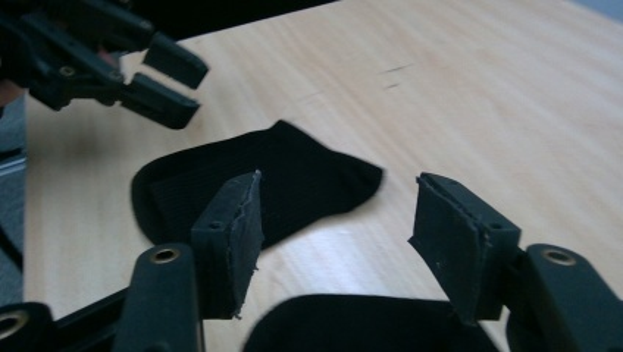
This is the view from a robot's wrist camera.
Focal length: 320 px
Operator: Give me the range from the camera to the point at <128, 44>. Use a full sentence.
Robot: Measured from the camera, the point at <128, 44> is 21.1 centimeters away.
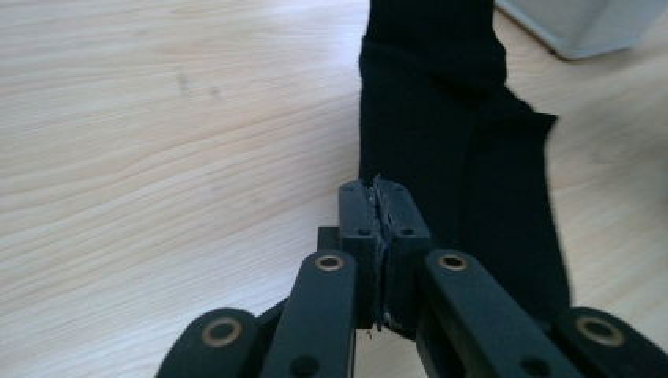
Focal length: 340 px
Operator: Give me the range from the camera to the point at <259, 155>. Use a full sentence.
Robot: Measured from the camera, the point at <259, 155> is 22.9 centimeters away.
